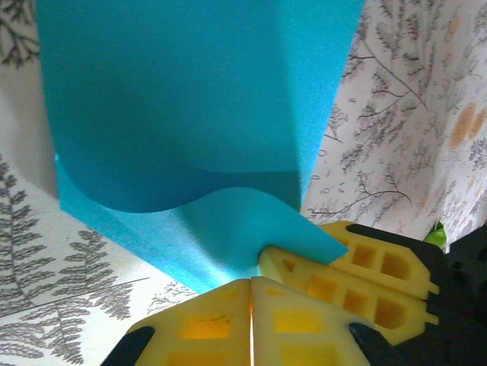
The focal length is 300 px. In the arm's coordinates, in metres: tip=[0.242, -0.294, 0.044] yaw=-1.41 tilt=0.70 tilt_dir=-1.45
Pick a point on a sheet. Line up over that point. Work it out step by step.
Sheet: at (191, 114)
Spot straight below the gripper: (210, 254)
Error right in the picture: about -0.001 m
Error up in the picture: about 0.052 m
Picture right, in the arm's axes = (cos(yaw), sin(yaw)) = (cos(-1.41), sin(-1.41)) = (0.160, -0.987)
Picture up, in the arm's axes = (-sin(yaw), cos(yaw)) = (0.987, 0.160)
Move = error right * picture right + error up * picture up = -0.001 * (0.160, -0.987) + 0.052 * (0.987, 0.160) = (0.051, 0.009) m
New position = tip + move = (0.242, -0.294) + (0.051, 0.009) = (0.293, -0.285) m
Distance to move = sqrt(0.051^2 + 0.009^2) = 0.052 m
Lined up already (within 0.02 m)? 0.052 >= 0.02, so no
